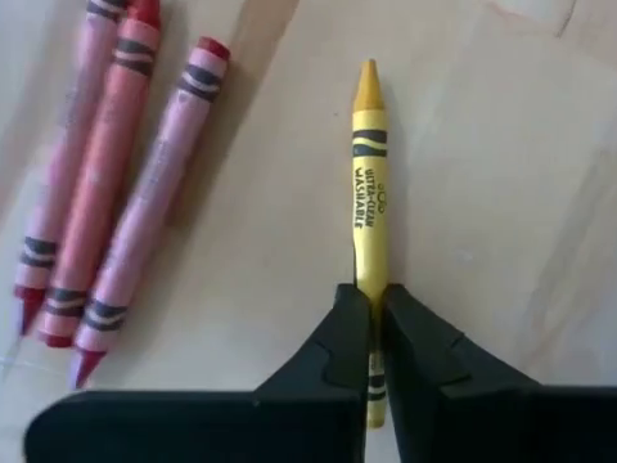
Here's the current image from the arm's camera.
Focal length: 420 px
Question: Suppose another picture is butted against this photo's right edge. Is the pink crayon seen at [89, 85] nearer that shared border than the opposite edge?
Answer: No

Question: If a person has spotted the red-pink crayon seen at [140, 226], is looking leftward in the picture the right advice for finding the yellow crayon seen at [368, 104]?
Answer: No

